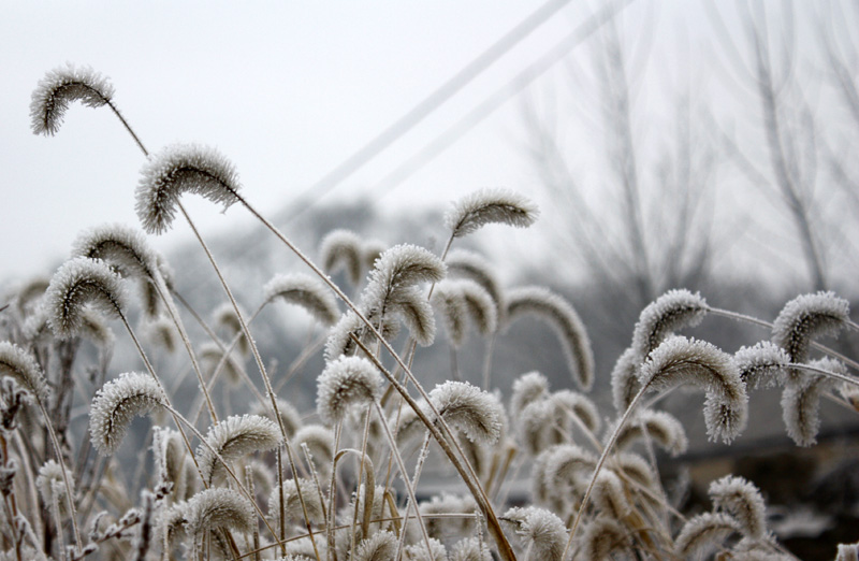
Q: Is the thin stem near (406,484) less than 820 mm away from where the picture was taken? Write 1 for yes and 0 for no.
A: 1
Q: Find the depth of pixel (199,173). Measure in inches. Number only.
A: 14.3
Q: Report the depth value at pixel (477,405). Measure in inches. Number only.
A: 15.0
